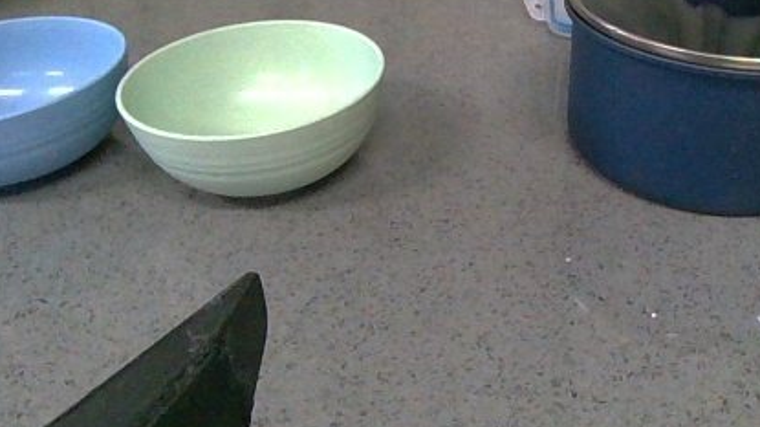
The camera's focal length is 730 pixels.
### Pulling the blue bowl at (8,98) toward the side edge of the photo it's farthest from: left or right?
right

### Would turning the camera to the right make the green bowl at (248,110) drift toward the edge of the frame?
yes

